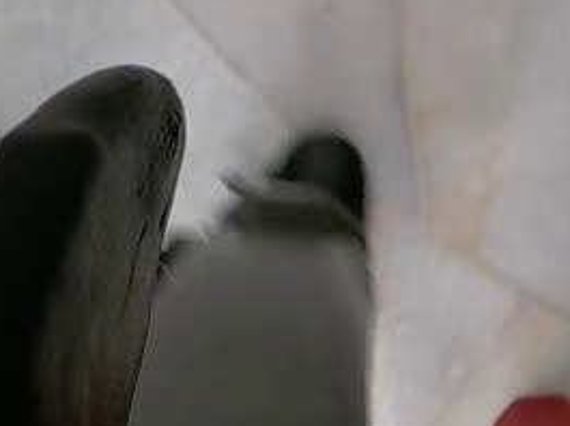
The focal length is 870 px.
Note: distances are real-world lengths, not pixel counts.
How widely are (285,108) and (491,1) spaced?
16.3 centimetres

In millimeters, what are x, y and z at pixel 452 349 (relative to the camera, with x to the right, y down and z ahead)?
(123, 97, 651)

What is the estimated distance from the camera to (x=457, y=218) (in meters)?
0.626

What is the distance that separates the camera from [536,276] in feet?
2.081

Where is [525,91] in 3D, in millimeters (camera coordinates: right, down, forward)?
(170, -86, 601)

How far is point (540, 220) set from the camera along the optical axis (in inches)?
24.55

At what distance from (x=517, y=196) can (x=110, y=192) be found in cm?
57.6

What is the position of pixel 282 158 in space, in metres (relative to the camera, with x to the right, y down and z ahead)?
(-0.001, -0.040, 0.617)

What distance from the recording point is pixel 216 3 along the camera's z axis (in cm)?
59.2

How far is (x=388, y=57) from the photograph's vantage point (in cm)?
59.8

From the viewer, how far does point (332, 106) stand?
23.95 inches

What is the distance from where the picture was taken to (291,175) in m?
0.600

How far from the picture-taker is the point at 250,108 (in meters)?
0.611

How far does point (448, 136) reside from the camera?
2.004 feet

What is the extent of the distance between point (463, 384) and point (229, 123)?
0.257 m
